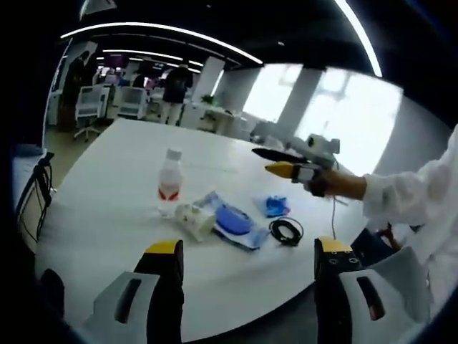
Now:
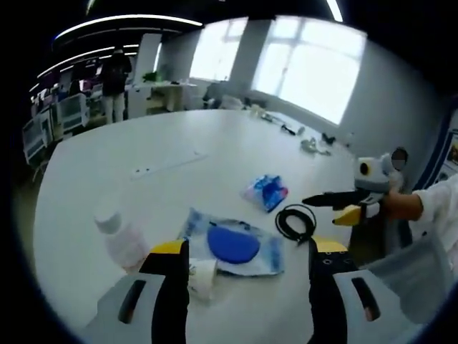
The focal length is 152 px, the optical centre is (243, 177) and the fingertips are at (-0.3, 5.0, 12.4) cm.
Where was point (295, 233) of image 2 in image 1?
[282, 236]
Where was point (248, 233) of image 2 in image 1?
[245, 221]
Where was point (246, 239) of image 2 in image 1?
[242, 223]
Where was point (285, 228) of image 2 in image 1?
[275, 230]
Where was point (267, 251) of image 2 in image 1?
[253, 235]
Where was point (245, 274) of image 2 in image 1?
[231, 239]
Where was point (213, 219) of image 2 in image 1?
[225, 203]
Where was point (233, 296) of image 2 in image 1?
[216, 248]
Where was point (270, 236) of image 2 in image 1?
[260, 228]
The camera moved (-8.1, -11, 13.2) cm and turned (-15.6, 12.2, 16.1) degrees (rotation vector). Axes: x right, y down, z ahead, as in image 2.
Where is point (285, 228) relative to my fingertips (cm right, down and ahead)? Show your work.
In image 1: (275, 230)
Lens distortion: small
Corrected for the turn = (275, 230) rotated by (15.6, -12.2, -16.1) degrees = (248, 181)
Parallax in y = 181 - 228 = -47 px
Pixels from centre = 181 - 177 = 4 px
Depth = (focal length * move down - pixels from centre * move ahead) / parallax = (152 * (-11) - 4 * 13.2) / (-47) = (-1672 - 52.8) / (-47) = -1724.8 / (-47) = 36.7 cm
Right of the camera: about 10.6 cm
Down from the camera: about 13.2 cm
Offset = (right, down, depth) - fingertips = (10.6, 13.2, 36.7) - (-0.3, 5.0, 12.4) = (10.9, 8.2, 24.3) cm
Would the fingertips close on that exact spot? no
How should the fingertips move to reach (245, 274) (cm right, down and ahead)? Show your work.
In image 1: (231, 239)
Lens distortion: too large to triangulate
Depth by eye: about 23.7 cm
Right of the camera: about 0.3 cm
Down from the camera: about 17.8 cm
Offset = (right, down, depth) - fingertips = (0.3, 17.8, 23.7) - (-0.3, 5.0, 12.4) = (0.6, 12.8, 11.3) cm
Would the fingertips close on that exact spot? no
